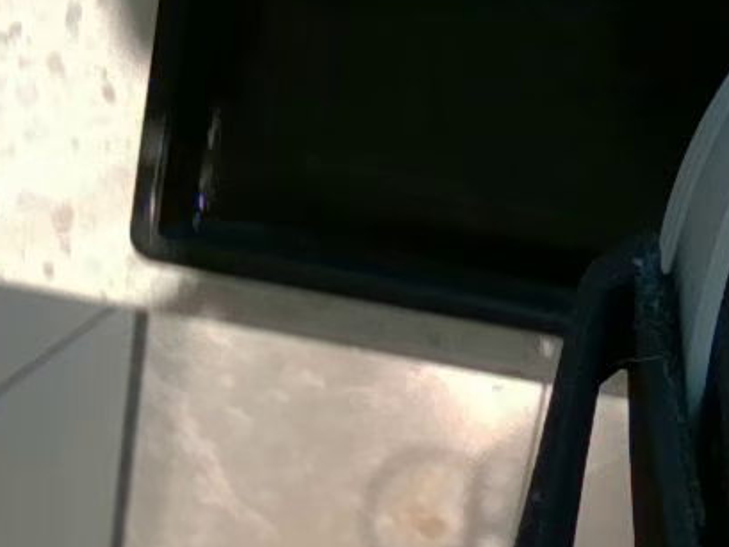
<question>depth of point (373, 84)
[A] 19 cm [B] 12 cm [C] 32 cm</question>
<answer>[A]</answer>
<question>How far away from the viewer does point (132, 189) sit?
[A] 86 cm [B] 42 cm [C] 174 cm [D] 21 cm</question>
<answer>[D]</answer>
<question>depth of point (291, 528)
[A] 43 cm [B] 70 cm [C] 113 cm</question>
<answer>[C]</answer>
